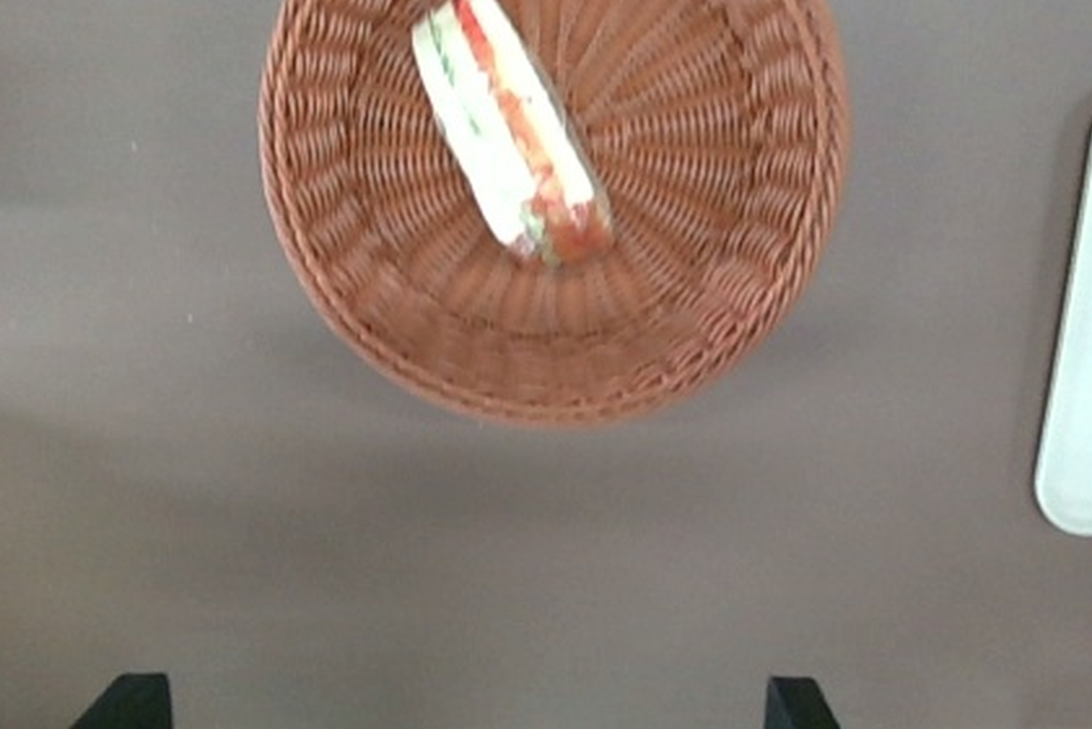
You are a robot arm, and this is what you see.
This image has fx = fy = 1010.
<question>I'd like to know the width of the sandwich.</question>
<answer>approximately 0.052 m</answer>
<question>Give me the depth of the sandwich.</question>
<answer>approximately 0.457 m</answer>
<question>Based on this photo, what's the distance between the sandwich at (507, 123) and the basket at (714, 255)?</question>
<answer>approximately 0.155 m</answer>
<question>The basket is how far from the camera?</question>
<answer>approximately 0.554 m</answer>
